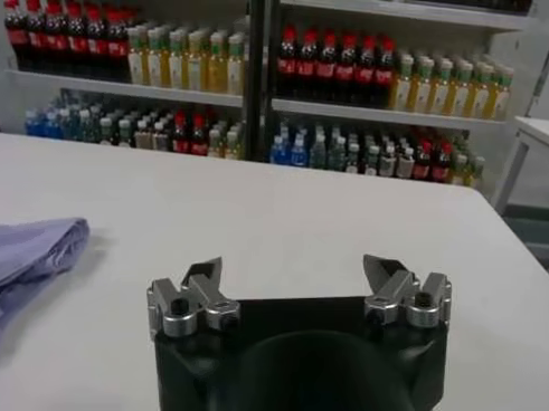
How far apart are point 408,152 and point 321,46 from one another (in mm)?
519

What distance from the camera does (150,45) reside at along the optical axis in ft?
4.474

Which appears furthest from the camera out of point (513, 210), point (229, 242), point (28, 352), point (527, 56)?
point (513, 210)

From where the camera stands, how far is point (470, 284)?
0.400 m

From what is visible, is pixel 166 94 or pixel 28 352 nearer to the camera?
pixel 28 352

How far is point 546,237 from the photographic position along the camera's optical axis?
205.6 centimetres

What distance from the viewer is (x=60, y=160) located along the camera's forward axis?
616mm

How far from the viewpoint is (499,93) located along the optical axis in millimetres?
1295

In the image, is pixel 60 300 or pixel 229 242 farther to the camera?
pixel 229 242

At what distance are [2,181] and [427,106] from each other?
4.239 feet

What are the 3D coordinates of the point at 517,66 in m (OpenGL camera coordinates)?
(0.890, 0.511, -1.291)

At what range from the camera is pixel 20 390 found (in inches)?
10.71

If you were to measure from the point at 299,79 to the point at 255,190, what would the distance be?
924 millimetres

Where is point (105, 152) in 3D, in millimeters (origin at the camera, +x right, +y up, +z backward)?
(-286, 90, -654)

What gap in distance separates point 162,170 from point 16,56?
1.251m

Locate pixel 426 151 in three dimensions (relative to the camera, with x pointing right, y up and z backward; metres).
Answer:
(0.596, 0.212, -1.410)

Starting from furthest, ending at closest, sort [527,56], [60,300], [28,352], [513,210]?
[513,210]
[527,56]
[60,300]
[28,352]

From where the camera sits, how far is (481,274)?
1.370 ft

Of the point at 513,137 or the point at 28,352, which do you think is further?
the point at 513,137

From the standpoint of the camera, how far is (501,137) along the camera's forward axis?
141.9 cm

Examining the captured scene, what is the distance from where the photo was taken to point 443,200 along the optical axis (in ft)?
1.912

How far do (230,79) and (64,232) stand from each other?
42.85 inches

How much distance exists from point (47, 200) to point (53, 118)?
1.214 m
